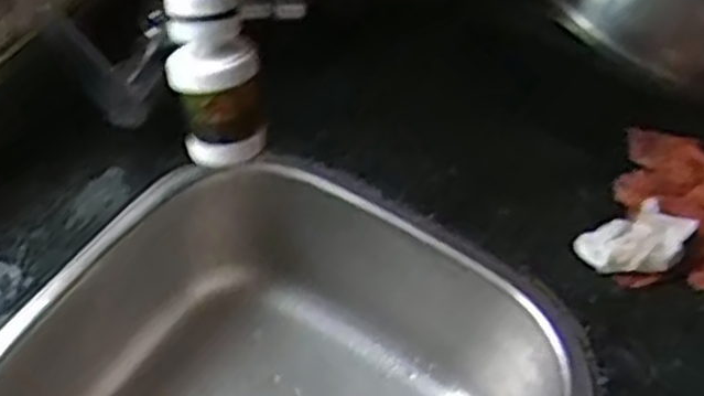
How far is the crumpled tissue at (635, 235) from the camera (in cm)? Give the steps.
Edge pixels: (597, 272), (695, 219)
Actual span ≈ 8.1 cm
Apparent span = √((695 − 597)² + (272 − 219)²) = 111 px
Focal length ≈ 840 px
Depth = focal length × actual span / apparent span = 840 × 8.1 / 111 = 61.3 cm
